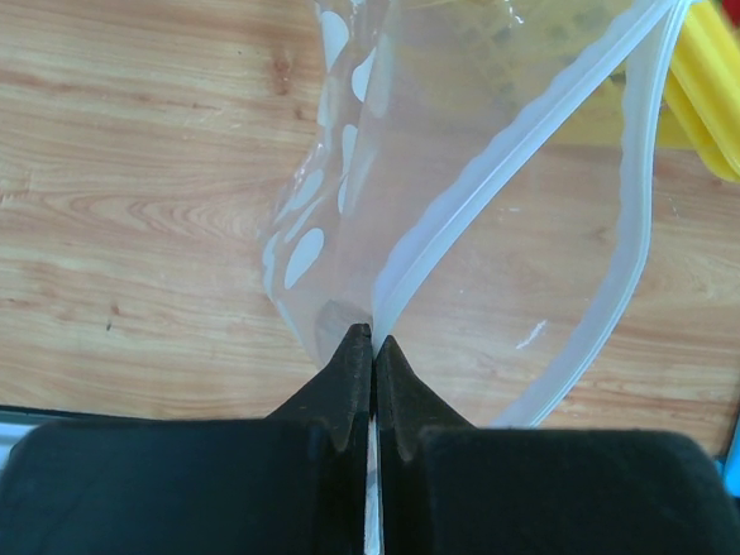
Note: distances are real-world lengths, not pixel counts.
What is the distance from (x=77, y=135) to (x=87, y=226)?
0.221ft

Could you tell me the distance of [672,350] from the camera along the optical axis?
1.408 ft

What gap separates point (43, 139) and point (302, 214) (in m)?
0.198

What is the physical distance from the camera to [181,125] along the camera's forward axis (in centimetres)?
37.2

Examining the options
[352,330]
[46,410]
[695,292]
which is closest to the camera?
[352,330]

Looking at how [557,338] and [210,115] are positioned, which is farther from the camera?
[557,338]

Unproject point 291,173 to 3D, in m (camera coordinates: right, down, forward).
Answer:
(-0.060, -0.080, 0.383)

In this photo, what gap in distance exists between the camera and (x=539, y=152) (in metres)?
0.395

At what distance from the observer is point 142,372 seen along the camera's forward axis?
1.301ft

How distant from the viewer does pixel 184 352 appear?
396 mm

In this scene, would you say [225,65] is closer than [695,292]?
Yes

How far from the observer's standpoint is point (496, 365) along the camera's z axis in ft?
1.371

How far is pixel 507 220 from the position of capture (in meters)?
0.401

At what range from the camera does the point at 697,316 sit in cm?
42.7

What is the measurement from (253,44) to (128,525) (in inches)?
15.45

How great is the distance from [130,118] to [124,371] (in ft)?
0.645

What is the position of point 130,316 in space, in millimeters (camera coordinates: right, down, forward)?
(-188, 31, 389)

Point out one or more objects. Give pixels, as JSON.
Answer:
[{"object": "zip-top bag", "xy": [343, 215]}, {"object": "zipper", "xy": [507, 163]}]
